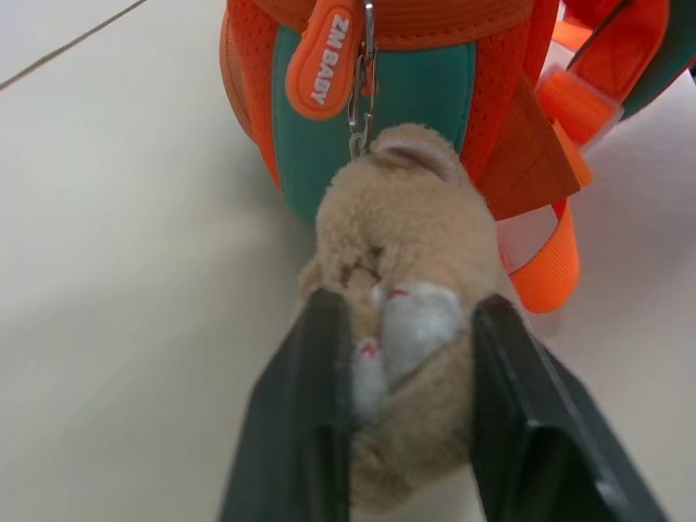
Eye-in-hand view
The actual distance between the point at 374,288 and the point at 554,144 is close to 0.084 meters.
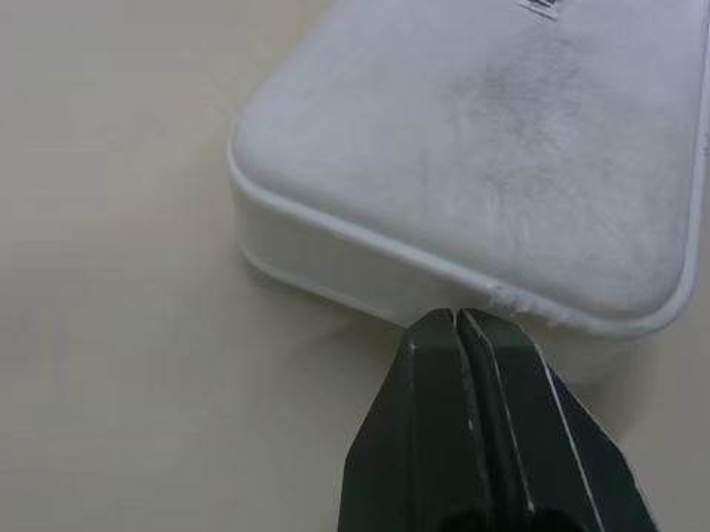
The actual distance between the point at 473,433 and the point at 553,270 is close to 0.039 meters.
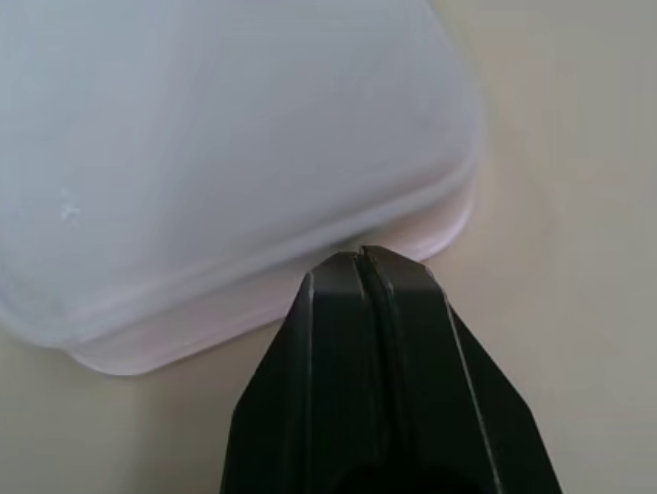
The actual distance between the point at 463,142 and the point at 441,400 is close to 0.046 meters.
